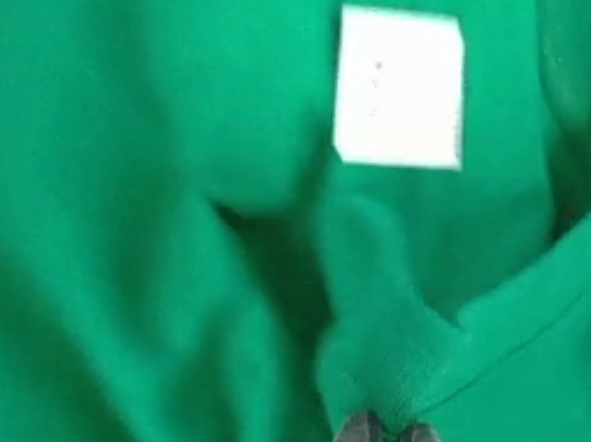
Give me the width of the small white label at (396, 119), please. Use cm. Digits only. 2.9
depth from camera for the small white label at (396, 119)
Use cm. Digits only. 21.0
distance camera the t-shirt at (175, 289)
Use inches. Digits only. 7.6
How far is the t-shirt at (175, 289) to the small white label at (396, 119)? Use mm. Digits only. 63
